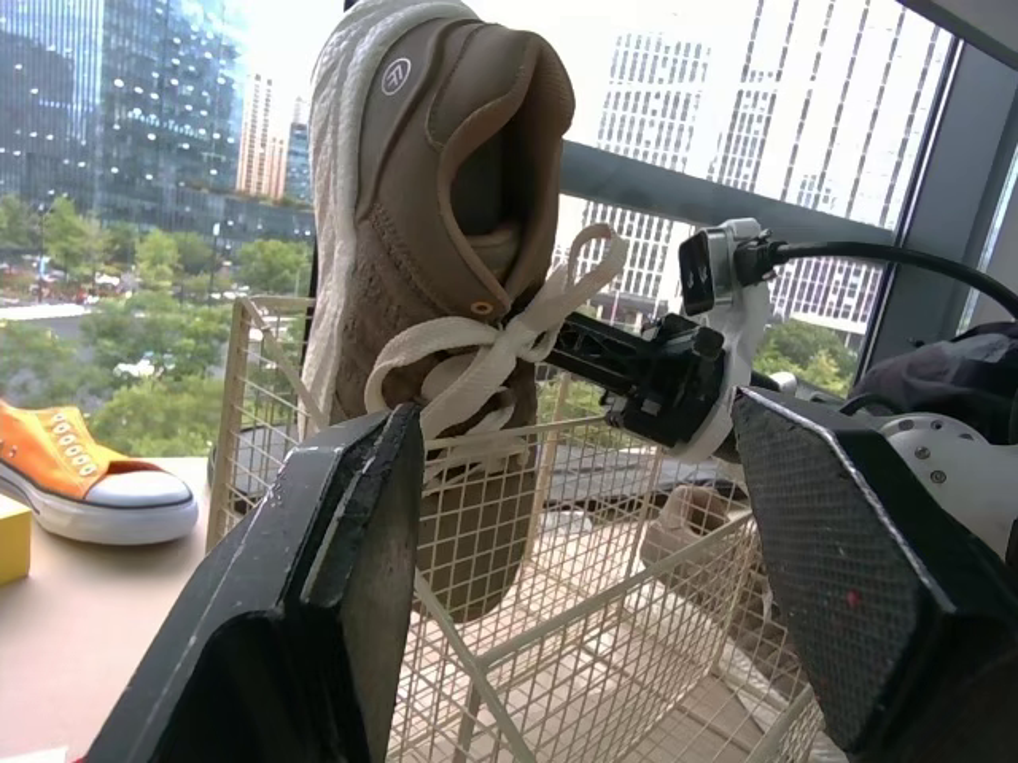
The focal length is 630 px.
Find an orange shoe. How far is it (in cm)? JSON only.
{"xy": [89, 493], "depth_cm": 44.5}
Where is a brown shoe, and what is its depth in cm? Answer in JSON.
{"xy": [442, 115], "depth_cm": 18.3}
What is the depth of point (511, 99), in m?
0.180
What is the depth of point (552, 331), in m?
0.231
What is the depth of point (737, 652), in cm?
45.4
